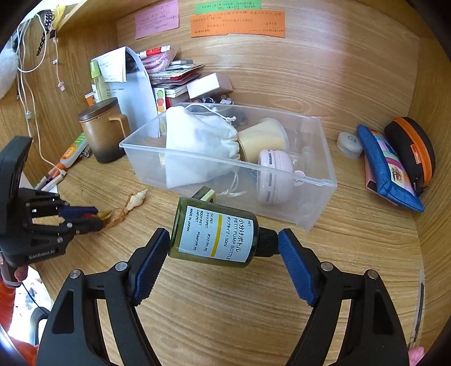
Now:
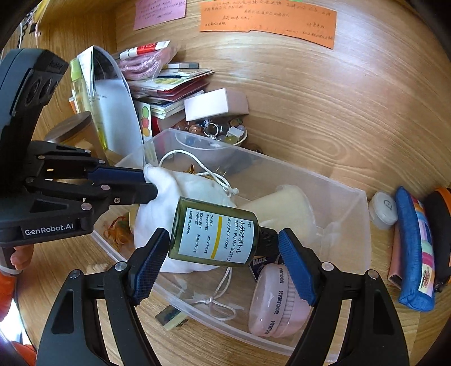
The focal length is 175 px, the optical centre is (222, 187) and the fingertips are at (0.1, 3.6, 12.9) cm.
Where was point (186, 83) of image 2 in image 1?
[188, 72]
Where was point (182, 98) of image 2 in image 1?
[185, 83]
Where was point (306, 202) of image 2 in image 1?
[283, 131]
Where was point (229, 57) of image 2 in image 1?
[214, 53]
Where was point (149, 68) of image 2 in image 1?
[160, 64]
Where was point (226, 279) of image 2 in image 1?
[236, 181]
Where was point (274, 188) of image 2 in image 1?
[258, 121]
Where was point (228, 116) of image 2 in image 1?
[218, 92]
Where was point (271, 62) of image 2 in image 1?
[244, 53]
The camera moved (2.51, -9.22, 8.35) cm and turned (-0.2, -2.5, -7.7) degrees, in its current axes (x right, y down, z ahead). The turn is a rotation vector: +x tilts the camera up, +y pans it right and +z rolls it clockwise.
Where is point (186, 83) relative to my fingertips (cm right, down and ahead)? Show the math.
Match in image 1: (188, 72)
Lens distortion: noticeable, but triangulation still works here
Corrected for the turn = (188, 72) rotated by (0.2, 2.5, 7.7) degrees = (211, 69)
Parallax in x = 211 - 186 = 25 px
Pixels from centre = 211 - 222 = -11 px
Depth = (focal length * move right - pixels from centre * move ahead) / parallax = (175 * 2.51 - (-11) * 8.35) / 25 = (439.25 - (-91.85)) / 25 = 531.1 / 25 = 21.2 cm
Right of the camera: about -5.1 cm
Down from the camera: about -14.7 cm
Offset = (right, down, depth) - fingertips = (-5.1, -14.7, 21.2) - (0.1, 3.6, 12.9) = (-5.2, -18.3, 8.3) cm
Between the fingers? no
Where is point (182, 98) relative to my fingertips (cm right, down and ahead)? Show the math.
Match in image 1: (185, 83)
Lens distortion: noticeable, but triangulation still works here
Corrected for the turn = (185, 83) rotated by (0.2, 2.5, 7.7) degrees = (207, 79)
Parallax in x = 207 - 182 = 25 px
Pixels from centre = 207 - 222 = -15 px
Depth = (focal length * move right - pixels from centre * move ahead) / parallax = (175 * 2.51 - (-15) * 8.35) / 25 = (439.25 - (-125.25)) / 25 = 564.5 / 25 = 22.6 cm
Right of the camera: about -5.8 cm
Down from the camera: about -13.0 cm
Offset = (right, down, depth) - fingertips = (-5.8, -13.0, 22.6) - (0.1, 3.6, 12.9) = (-5.9, -16.6, 9.7) cm
Between the fingers? no
